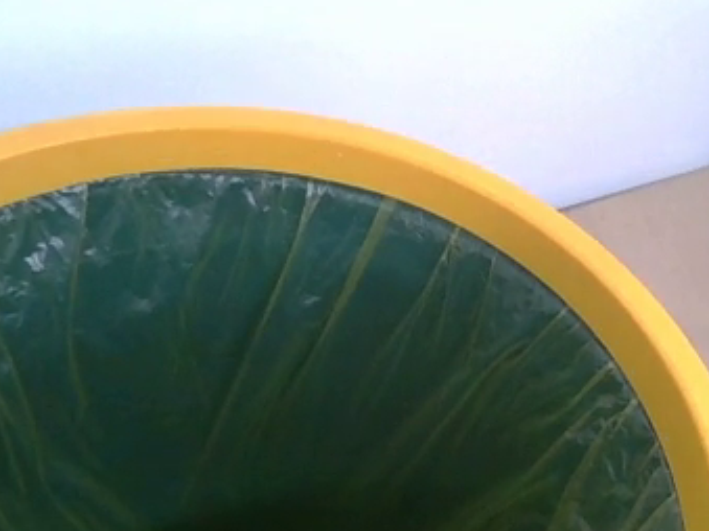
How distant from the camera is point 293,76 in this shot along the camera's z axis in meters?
0.561

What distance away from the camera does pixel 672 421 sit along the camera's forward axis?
223 mm

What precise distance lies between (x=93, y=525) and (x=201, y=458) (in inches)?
2.13

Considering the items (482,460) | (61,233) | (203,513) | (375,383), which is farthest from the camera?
(203,513)

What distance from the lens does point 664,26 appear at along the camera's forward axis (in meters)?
0.692

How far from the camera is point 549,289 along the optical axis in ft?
0.882

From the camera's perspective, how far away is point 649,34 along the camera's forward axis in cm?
69.1

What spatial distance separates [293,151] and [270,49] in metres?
0.267

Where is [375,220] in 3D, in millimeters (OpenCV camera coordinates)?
(8, -16, 300)

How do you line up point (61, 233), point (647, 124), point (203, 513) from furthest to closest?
point (647, 124)
point (203, 513)
point (61, 233)

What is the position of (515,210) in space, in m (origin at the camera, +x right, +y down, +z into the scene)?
(0.054, -0.018, 0.272)

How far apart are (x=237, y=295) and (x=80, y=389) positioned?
2.75 inches

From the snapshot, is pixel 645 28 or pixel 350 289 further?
pixel 645 28

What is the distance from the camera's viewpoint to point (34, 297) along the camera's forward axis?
289mm

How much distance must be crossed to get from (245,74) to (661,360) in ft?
1.250

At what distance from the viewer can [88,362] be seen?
1.038 ft

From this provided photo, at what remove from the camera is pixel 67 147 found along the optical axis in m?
0.276

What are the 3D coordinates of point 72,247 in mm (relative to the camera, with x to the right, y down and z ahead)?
(-96, -6, 290)

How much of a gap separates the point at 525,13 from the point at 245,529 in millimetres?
423

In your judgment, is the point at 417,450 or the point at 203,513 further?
the point at 203,513

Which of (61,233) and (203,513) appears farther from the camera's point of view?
(203,513)

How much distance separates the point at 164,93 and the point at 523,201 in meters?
0.319

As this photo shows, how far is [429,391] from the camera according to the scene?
31.8 cm
